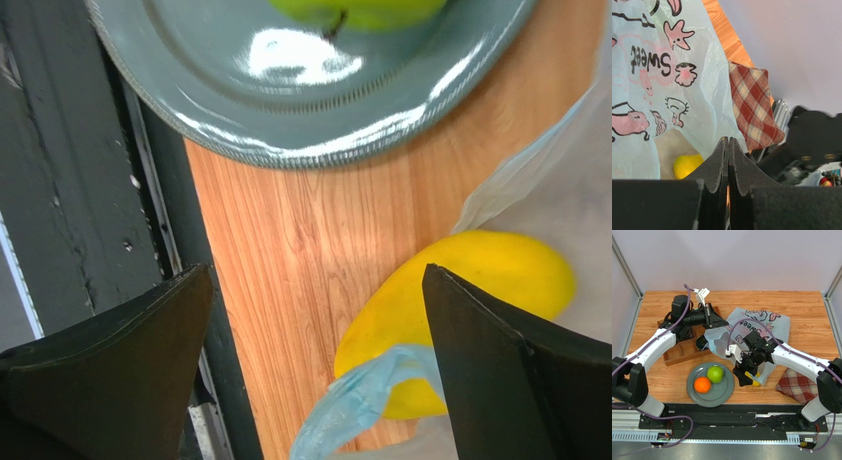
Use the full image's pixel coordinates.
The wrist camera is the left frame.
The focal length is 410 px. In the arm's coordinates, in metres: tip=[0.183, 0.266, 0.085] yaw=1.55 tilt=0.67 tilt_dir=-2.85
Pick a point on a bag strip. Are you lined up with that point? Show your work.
Bag strip: pixel (351, 402)
Spot straight below the gripper: (351, 226)
Offset right in the image ≈ 0.009 m
Offset up in the image ≈ -0.074 m
Image right, in the arm's axes = (cos(yaw), sin(yaw)) = (cos(1.55), sin(1.55)) = (0.021, 1.000)
Image up, in the arm's axes = (-sin(yaw), cos(yaw)) = (-1.000, 0.021)
Move = offset right · image right + offset up · image up = 0.009 · (0.021, 1.000) + (-0.074) · (-1.000, 0.021) = (0.074, 0.007) m
Goal = tip + move = (0.183, 0.266) + (0.074, 0.007) = (0.257, 0.273) m
Length of the move = √(0.074² + 0.007²) = 0.074 m
Lined up (within 0.02 m)? 0.074 ≥ 0.02, so no
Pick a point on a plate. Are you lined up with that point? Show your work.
Plate: pixel (298, 124)
Spot straight below the gripper: (351, 226)
Offset right in the image ≈ -0.024 m
Offset up in the image ≈ 0.054 m
Image right, in the arm's axes = (cos(yaw), sin(yaw)) = (cos(1.55), sin(1.55)) = (0.021, 1.000)
Image up, in the arm's axes = (-sin(yaw), cos(yaw)) = (-1.000, 0.021)
Move = offset right · image right + offset up · image up = -0.024 · (0.021, 1.000) + 0.054 · (-1.000, 0.021) = (-0.055, -0.023) m
Goal = tip + move = (0.183, 0.266) + (-0.055, -0.023) = (0.128, 0.243) m
Length of the move = √((-0.055)² + (-0.023)²) = 0.060 m
Lined up (within 0.02 m)? 0.060 ≥ 0.02, so no
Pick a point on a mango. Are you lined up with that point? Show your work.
Mango: pixel (501, 266)
Spot straight below the gripper: (351, 226)
Offset right in the image ≈ 0.069 m
Offset up in the image ≈ -0.004 m
Image right, in the arm's axes = (cos(yaw), sin(yaw)) = (cos(1.55), sin(1.55)) = (0.021, 1.000)
Image up, in the arm's axes = (-sin(yaw), cos(yaw)) = (-1.000, 0.021)
Move = offset right · image right + offset up · image up = 0.069 · (0.021, 1.000) + (-0.004) · (-1.000, 0.021) = (0.005, 0.069) m
Goal = tip + move = (0.183, 0.266) + (0.005, 0.069) = (0.188, 0.335) m
Length of the move = √(0.005² + 0.069²) = 0.069 m
Lined up (within 0.02 m)? 0.069 ≥ 0.02, so no
